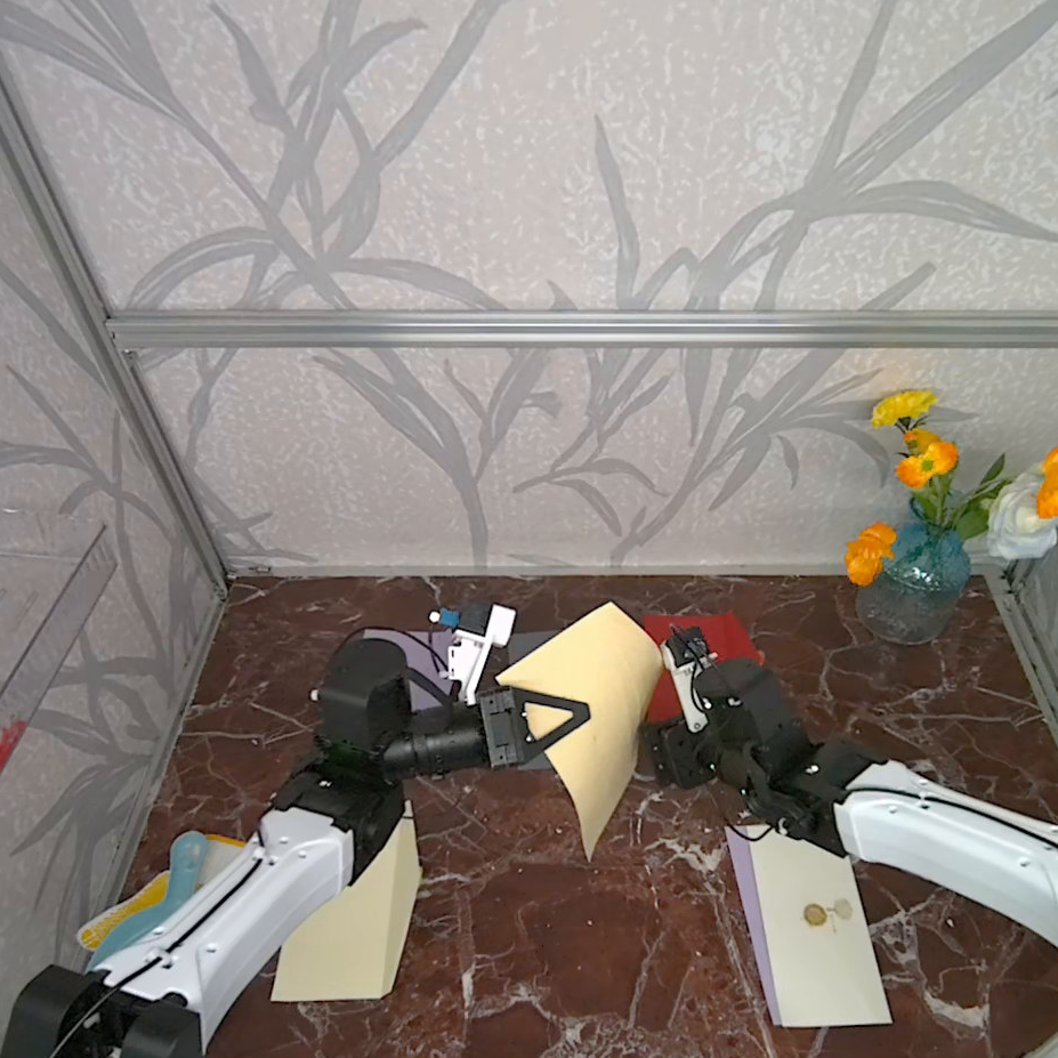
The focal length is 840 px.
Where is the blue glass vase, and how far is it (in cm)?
(921, 594), 107.5 cm
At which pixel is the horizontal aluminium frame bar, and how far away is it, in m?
(123, 330), 0.950 m
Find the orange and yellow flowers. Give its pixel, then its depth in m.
(1022, 517), 0.829 m
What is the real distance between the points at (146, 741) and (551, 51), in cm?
91.9
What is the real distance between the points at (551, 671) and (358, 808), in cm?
21.1
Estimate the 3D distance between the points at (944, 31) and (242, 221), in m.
0.71
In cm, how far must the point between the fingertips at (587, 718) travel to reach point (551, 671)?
5.2
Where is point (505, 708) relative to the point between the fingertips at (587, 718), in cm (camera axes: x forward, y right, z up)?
-6.4, -6.6, 1.4
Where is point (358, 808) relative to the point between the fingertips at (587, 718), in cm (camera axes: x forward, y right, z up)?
-12.7, -16.7, -5.5
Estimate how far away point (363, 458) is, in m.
1.12
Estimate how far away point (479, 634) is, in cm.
71.4
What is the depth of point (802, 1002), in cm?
84.7
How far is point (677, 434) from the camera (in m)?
1.10
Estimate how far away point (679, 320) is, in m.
0.97
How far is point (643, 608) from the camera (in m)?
1.19
